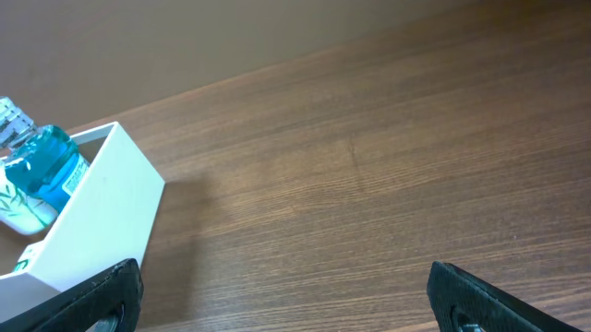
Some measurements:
Figure out whether the box at x=102, y=221 lies left or right of the hand. Use a full sentence.
Answer:
The lateral correction needed for the box at x=102, y=221 is to the left.
What depth does the camera see the box at x=102, y=221 at in cm? Use a full sentence.
Answer:
From the viewpoint of this photo, the box at x=102, y=221 is 27.0 cm away.
